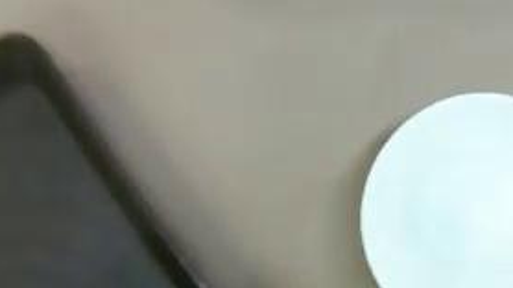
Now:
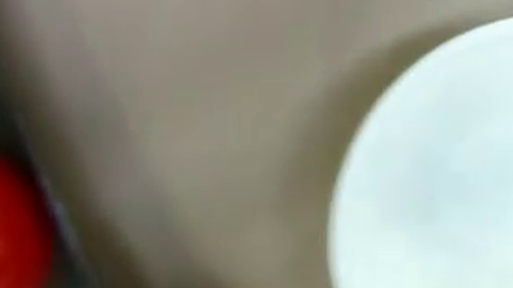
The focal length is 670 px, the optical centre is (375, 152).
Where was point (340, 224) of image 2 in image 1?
[367, 238]
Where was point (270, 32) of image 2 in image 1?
[298, 151]
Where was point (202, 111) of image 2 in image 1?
[266, 208]
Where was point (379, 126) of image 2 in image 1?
[375, 179]
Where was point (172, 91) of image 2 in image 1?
[246, 199]
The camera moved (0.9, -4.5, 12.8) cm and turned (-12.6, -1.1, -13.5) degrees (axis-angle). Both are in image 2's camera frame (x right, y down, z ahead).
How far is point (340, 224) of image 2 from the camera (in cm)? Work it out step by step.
In image 1: (367, 238)
Lens distortion: small
Without the rotation = (367, 238) rotated by (12.6, 1.1, 13.5) degrees = (377, 89)
Shift in y = 89 - 224 = -135 px
Pixels from centre = 89 - 152 = -63 px
Depth = (focal length * move down - pixels from centre * move ahead) / shift = (670 * (-4.5) - (-63) * 12.8) / (-135) = (-3015 - (-806.4)) / (-135) = -2208.6 / (-135) = 16.4 cm
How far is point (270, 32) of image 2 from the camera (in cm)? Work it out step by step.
In image 1: (298, 151)
Lens distortion: small
Without the rotation = (298, 151) rotated by (12.6, 1.1, 13.5) degrees = (329, -14)
Shift in x = 329 - 270 = 59 px
Pixels from centre = 329 - 375 = -46 px
Depth = (focal length * move right - pixels from centre * move ahead) / shift = (670 * 0.9 - (-46) * 12.8) / 59 = (603 - (-588.8)) / 59 = 1191.8 / 59 = 20.2 cm
